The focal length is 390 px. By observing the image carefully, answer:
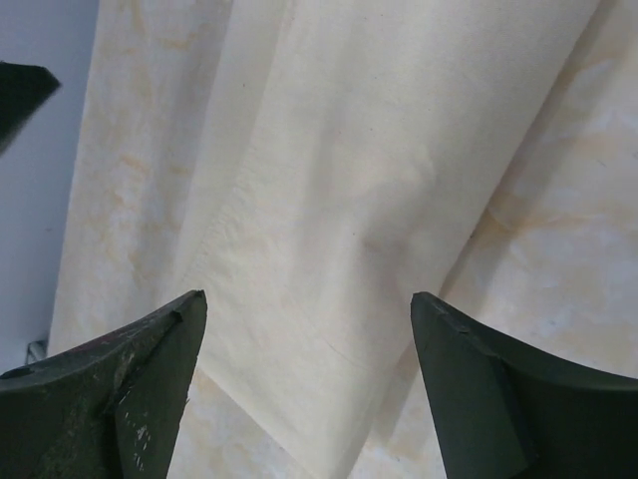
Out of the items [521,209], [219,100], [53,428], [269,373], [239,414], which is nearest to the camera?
[53,428]

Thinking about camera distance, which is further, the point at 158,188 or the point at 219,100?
the point at 158,188

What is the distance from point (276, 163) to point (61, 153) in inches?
19.93

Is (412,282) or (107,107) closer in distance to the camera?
(412,282)

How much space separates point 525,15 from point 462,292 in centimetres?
14.8

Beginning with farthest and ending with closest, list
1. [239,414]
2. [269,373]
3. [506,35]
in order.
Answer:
[239,414]
[269,373]
[506,35]

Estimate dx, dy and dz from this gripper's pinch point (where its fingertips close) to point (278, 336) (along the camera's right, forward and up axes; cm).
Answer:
(-2.1, 8.8, -3.7)

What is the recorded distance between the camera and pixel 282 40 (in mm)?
230

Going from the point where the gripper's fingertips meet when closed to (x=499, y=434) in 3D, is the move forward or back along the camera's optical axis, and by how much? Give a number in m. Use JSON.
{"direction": "back", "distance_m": 0.071}

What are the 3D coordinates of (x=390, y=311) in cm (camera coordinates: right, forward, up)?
(3.8, 20.9, -3.7)

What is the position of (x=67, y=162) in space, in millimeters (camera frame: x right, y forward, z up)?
(-385, 591, 123)

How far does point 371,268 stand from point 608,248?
120 millimetres

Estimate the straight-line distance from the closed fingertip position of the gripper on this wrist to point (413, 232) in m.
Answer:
0.08

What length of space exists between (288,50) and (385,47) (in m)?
0.06

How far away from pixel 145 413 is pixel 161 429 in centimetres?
1.4

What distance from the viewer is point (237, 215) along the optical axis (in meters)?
0.26

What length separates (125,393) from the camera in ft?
0.27

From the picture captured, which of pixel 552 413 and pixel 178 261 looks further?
pixel 178 261

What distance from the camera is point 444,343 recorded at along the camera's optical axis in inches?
4.33

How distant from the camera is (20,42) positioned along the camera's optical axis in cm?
50.3

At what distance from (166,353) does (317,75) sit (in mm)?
171

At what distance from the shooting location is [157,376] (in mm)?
100

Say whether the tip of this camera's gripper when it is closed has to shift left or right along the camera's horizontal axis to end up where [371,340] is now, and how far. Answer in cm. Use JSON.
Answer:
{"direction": "right", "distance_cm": 3.2}

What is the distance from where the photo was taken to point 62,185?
59.9 cm

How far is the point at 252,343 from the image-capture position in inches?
9.88

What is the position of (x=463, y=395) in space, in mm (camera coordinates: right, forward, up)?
(36, 97, -38)

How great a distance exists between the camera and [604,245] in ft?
0.64
